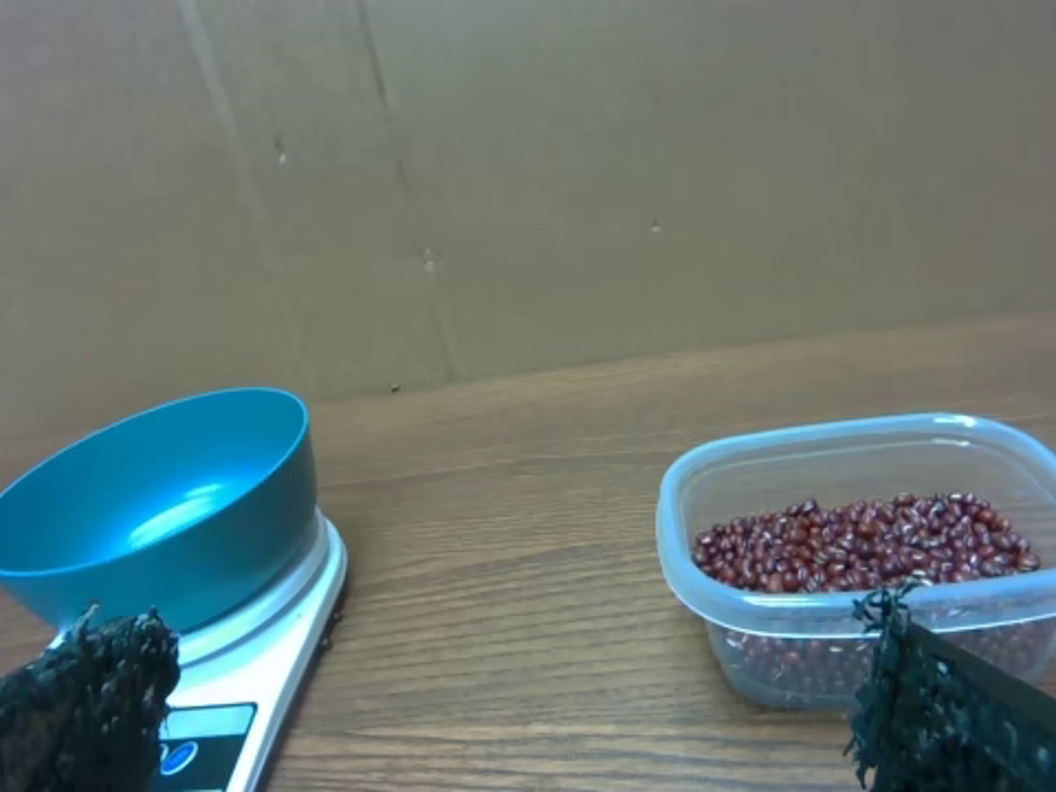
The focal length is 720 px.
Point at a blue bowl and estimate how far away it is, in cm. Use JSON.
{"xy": [188, 463], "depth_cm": 44.1}
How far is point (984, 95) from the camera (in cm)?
50.3
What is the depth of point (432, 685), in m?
0.336
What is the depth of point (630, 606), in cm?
35.6
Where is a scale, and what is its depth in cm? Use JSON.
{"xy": [251, 652], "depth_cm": 34.4}
